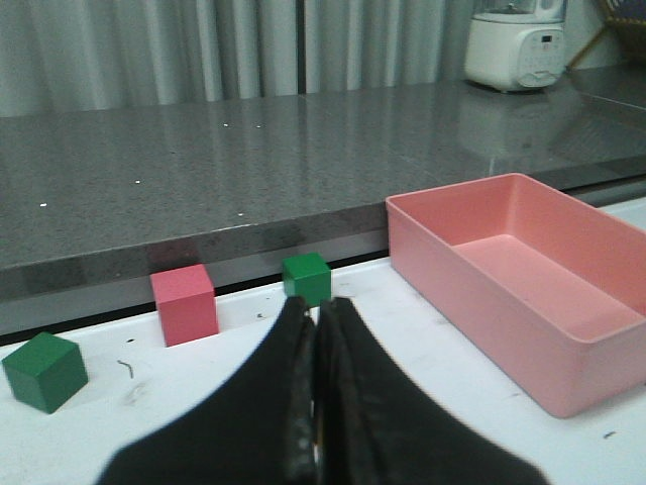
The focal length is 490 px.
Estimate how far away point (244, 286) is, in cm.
65.1
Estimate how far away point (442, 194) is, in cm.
69.1
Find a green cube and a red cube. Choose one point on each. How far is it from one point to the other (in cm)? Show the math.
Green cube: pixel (45, 373), depth ~ 45.1 cm
Red cube: pixel (183, 290), depth ~ 54.1 cm
Offset across the image ~ 11.6 cm
Depth offset = 54.1 - 45.1 = 9.0 cm
Total distance = sqrt(offset across the image**2 + depth offset**2) = sqrt(11.6**2 + 9.0**2) = 14.7 cm
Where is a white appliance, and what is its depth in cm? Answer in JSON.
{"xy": [517, 39], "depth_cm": 118.3}
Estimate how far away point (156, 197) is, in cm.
67.5
